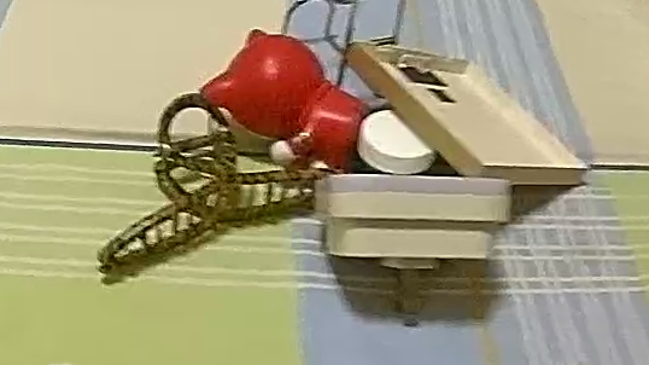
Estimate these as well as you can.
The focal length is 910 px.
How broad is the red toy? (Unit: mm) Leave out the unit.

36

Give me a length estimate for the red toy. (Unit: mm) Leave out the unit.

64

